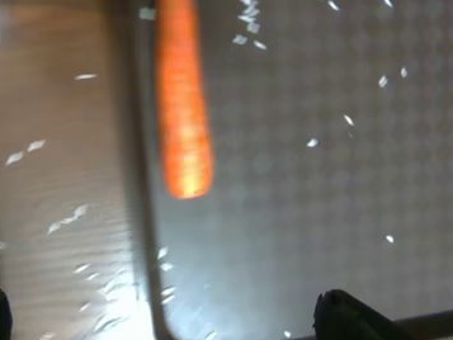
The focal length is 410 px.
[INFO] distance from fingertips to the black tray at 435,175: 0.27 meters
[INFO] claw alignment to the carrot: right by 0.01 meters, then up by 0.00 meters
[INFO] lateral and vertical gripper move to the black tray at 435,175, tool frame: right by 0.19 meters, then down by 0.06 meters
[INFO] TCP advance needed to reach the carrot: 0.15 meters
